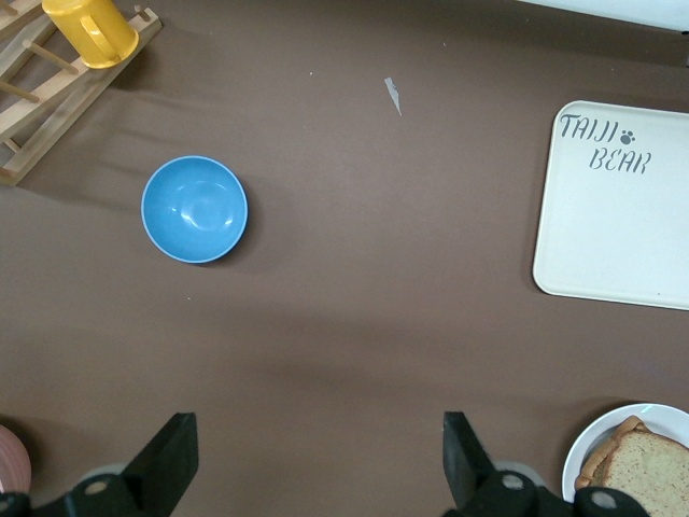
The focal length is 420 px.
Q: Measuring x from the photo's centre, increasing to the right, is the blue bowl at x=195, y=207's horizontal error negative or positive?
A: negative
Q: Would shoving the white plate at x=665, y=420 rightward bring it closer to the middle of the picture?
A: no
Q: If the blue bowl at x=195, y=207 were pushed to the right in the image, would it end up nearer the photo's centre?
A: yes
